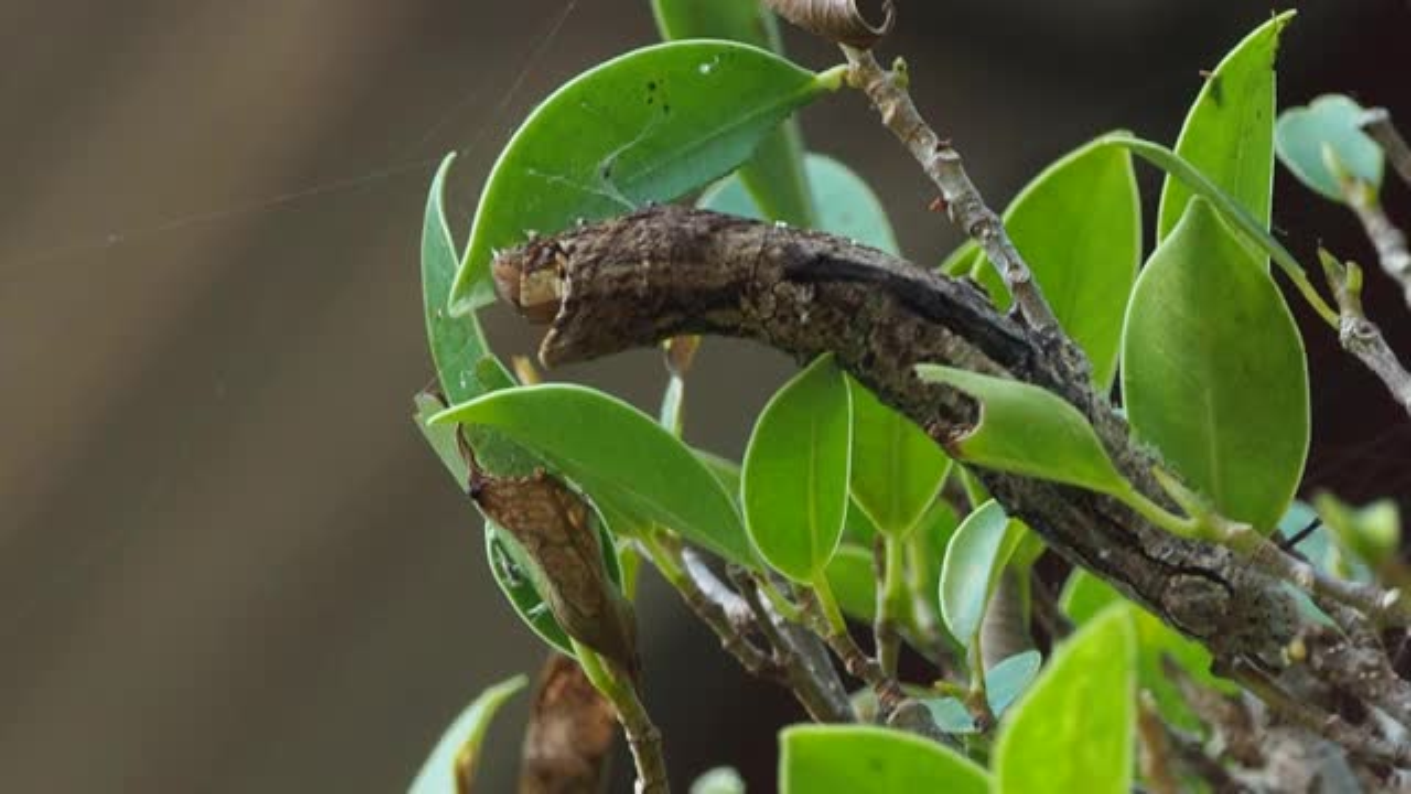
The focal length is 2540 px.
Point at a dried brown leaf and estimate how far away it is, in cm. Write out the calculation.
Position in the image: (563, 559)
Edge pixels: (508, 477), (636, 676)
Size in the image = sqrt((636 - 508)^2 + (676 - 477)^2) = 237 px
Actual size ≈ 2.7 cm
Depth = focal length * actual size / size in the image = 2540 * 2.7 / 237 = 28.9 cm
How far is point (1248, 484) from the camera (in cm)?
31.9
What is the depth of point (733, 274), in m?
0.278
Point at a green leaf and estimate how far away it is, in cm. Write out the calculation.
Position in the image: (629, 144)
Edge pixels: (453, 290), (836, 73)
Size in the image = sqrt((836 - 453)^2 + (290 - 73)^2) = 440 px
Actual size ≈ 5.4 cm
Depth = focal length * actual size / size in the image = 2540 * 5.4 / 440 = 31.2 cm
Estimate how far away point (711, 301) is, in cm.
27.9
